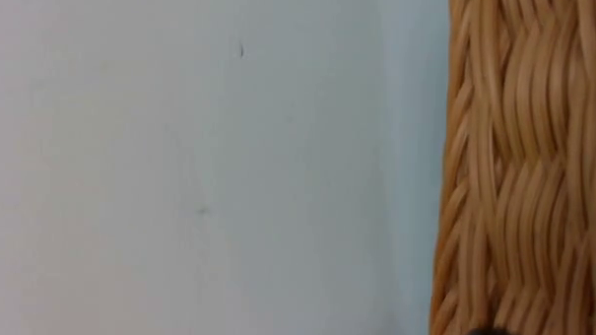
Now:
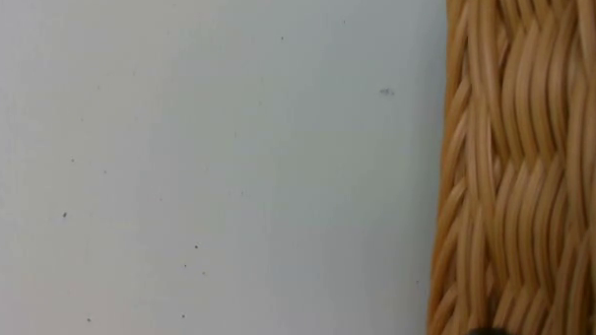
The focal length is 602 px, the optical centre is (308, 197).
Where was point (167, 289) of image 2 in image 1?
out of view
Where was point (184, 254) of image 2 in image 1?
out of view
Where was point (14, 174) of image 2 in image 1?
out of view
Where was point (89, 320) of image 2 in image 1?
out of view
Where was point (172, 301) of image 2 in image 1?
out of view
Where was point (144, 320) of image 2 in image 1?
out of view
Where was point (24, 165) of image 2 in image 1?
out of view
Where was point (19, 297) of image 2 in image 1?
out of view
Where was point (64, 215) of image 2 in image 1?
out of view
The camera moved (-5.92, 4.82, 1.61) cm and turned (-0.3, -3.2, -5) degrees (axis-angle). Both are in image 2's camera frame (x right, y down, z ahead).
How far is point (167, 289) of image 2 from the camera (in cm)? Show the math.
Same point in image 1: out of view, so can't triangulate
Estimated depth ≈ 18.7 cm
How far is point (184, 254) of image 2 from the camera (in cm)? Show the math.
Same point in image 1: out of view, so can't triangulate
Estimated depth ≈ 19.0 cm
